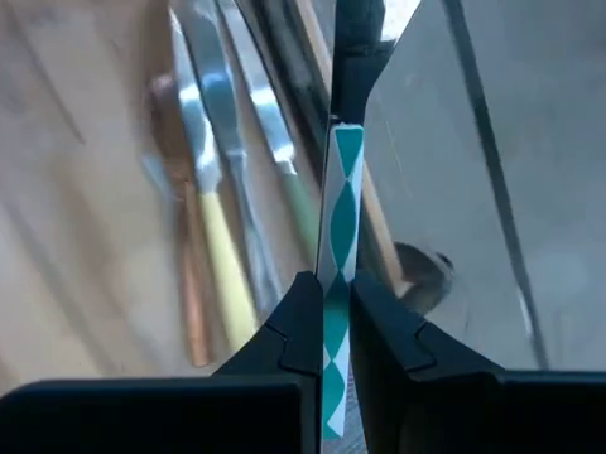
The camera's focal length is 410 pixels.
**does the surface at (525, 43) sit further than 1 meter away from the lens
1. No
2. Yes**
2

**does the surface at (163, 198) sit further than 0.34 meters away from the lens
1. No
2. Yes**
1

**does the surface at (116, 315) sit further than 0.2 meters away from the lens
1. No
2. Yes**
2

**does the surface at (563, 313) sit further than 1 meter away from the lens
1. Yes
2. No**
1

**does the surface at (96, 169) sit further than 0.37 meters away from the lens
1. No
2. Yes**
1

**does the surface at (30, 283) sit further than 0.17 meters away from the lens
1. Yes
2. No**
1

